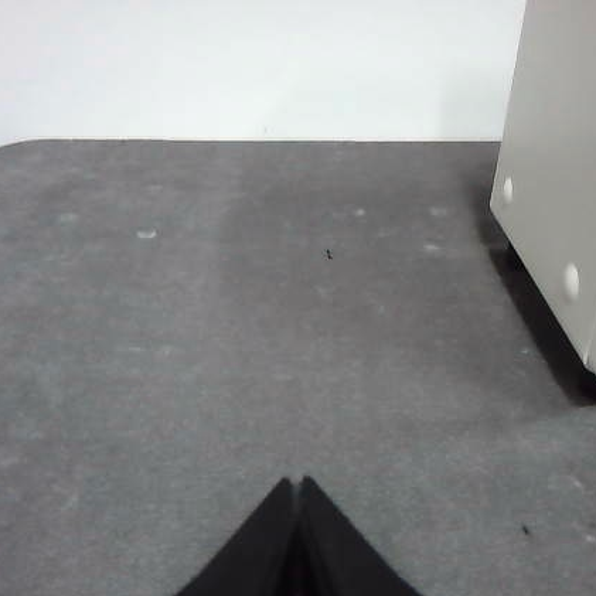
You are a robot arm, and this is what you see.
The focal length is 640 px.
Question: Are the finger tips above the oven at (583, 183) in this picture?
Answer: No.

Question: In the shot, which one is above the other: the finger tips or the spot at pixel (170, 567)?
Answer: The finger tips appear above the spot at pixel (170, 567) in the shot.

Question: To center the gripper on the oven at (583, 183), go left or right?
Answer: My answer: right.

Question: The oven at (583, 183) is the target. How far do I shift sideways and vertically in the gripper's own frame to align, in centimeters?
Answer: Move the gripper 13.6 centimeters to the right and 3.3 centimeters up.

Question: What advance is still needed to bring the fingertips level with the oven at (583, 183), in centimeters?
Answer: 21.1 centimeters in the pointing direction.

